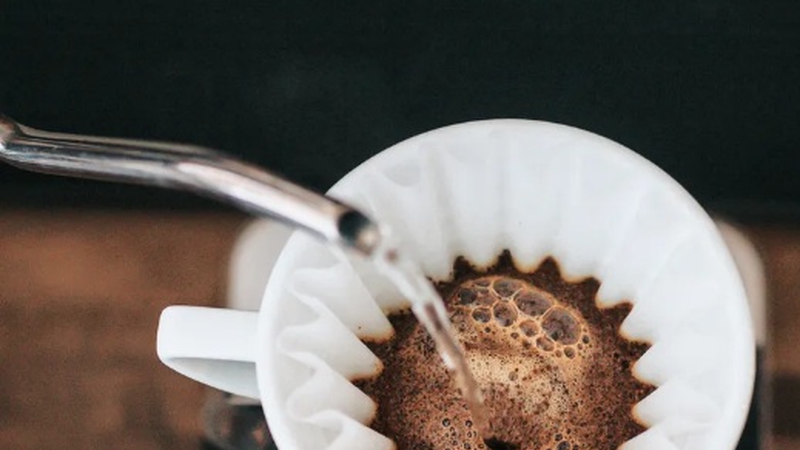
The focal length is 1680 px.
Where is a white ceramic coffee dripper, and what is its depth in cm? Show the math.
Location: (478, 227)
Endpoints: (164, 361), (746, 319)
Span in the image = √((746 - 164)² + (361 - 319)²) = 584 px
Real span ≈ 13.6 cm
Distance from the camera = focal length × real span / span in the image = 1680 × 13.6 / 584 = 39.1 cm
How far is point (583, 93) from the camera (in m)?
0.56
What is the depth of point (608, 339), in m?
0.43
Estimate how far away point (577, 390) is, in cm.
42.5
